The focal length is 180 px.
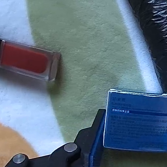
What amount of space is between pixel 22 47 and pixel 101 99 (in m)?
0.068

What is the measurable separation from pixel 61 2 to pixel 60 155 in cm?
10.8

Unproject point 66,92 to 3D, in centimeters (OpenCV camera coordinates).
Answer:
(-1.2, 0.6, 12.8)

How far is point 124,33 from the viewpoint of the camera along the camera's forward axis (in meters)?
0.123

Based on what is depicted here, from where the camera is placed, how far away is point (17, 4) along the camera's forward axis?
0.130 m

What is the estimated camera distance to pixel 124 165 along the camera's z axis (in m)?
0.123

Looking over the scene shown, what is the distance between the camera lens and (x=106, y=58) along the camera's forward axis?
0.406ft

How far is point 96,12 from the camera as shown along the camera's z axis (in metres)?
0.127

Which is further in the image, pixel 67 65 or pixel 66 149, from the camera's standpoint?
pixel 67 65

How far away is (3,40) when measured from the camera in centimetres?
13.1

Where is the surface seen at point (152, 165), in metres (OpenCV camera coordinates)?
(0.049, 0.064, 0.119)

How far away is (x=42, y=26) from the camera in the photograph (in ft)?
0.421

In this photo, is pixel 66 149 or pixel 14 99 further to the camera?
pixel 14 99

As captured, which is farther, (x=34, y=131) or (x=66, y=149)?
(x=34, y=131)

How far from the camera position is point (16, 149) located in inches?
4.99

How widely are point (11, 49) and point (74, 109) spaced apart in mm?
64

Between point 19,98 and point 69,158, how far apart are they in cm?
6.9

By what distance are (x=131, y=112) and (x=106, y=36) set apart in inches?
2.32

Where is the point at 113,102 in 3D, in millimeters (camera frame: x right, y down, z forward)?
(17, 11, 100)

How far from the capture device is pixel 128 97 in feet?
0.320

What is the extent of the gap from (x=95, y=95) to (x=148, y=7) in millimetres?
71
